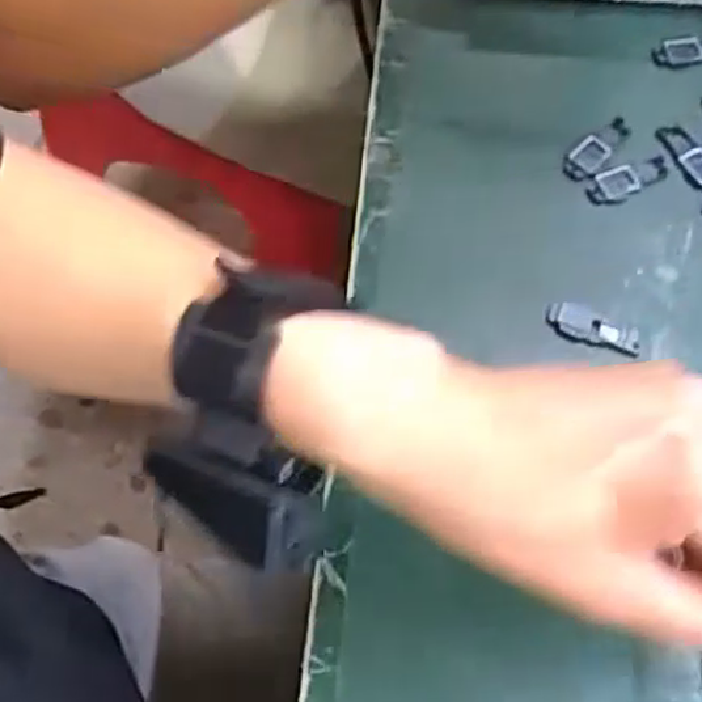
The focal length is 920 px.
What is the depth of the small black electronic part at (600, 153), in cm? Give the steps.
Opposite edges: (624, 119), (567, 177)
True size ≈ 3.8 cm
Size in pixels = √((624 - 567)² + (177 - 119)²) = 81 px
Depth = focal length × true size / size in pixels = 920 × 3.8 / 81 = 43.2 cm
